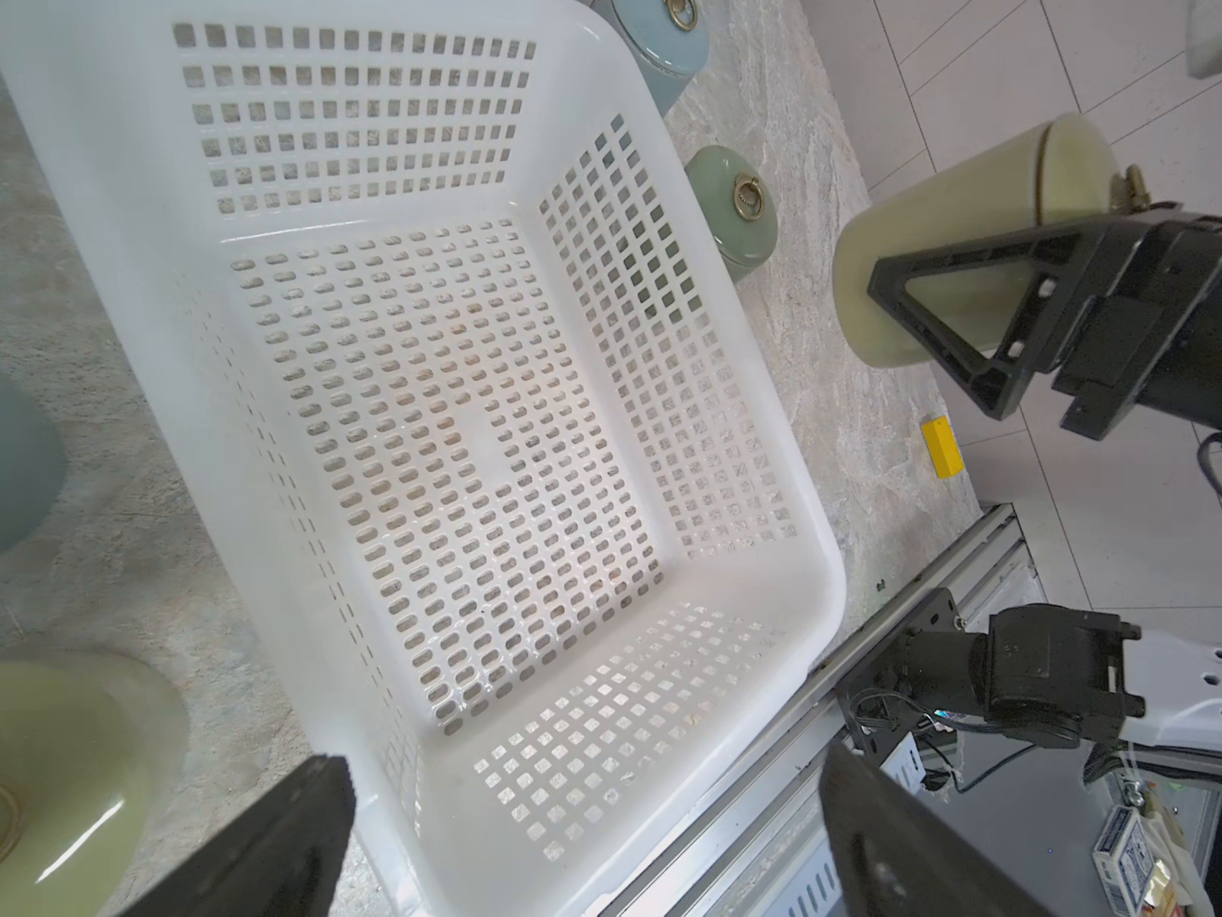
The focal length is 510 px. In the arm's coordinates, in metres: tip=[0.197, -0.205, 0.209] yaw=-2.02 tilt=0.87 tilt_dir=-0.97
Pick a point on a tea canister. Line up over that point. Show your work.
Tea canister: at (947, 210)
Where the gripper would land: (397, 672)
Error right in the image ≈ 0.175 m
Error up in the image ≈ 0.184 m
Image right, in the arm's axes = (cos(yaw), sin(yaw)) = (cos(-2.02), sin(-2.02)) = (-0.434, -0.901)
Image up, in the arm's axes = (-sin(yaw), cos(yaw)) = (0.901, -0.434)
Move = error right · image right + error up · image up = 0.175 · (-0.434, -0.901) + 0.184 · (0.901, -0.434) = (0.090, -0.238) m
New position = tip + move = (0.197, -0.205) + (0.090, -0.238) = (0.287, -0.443) m
Length of the move = √(0.090² + (-0.238)²) = 0.254 m
Lined up already (within 0.02 m)? 0.254 ≥ 0.02, so no
